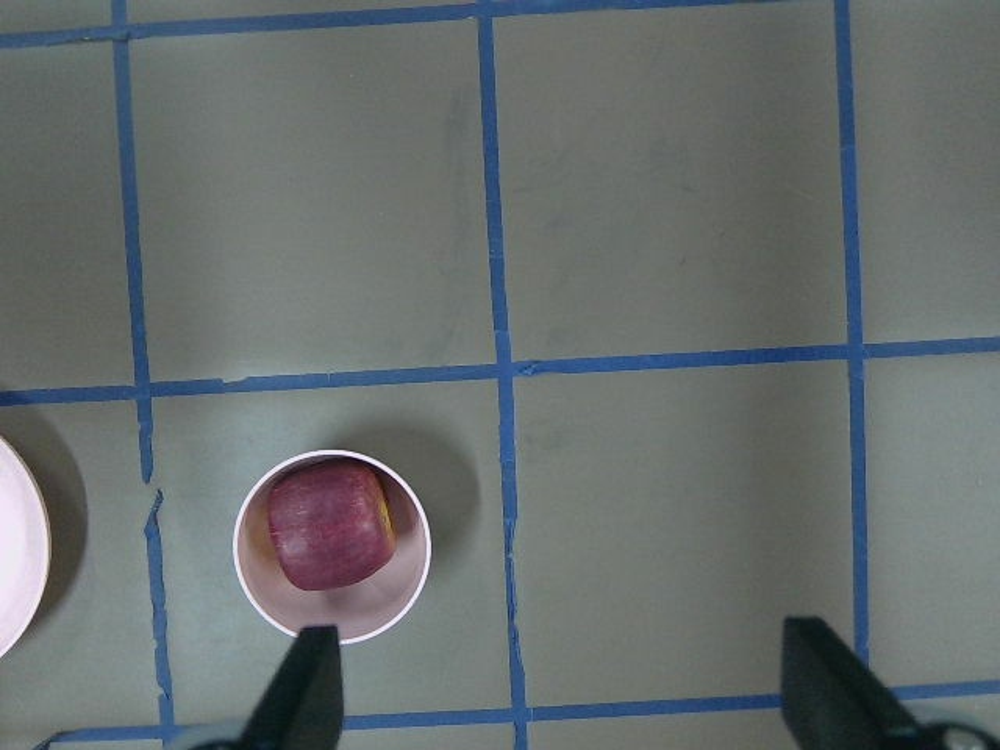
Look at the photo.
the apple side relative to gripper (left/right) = Left
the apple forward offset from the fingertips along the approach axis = 27.8 cm
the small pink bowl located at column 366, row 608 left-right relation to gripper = Left
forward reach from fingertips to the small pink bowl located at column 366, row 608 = 29.5 cm
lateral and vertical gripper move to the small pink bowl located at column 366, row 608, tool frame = Left 10.3 cm, down 12.3 cm
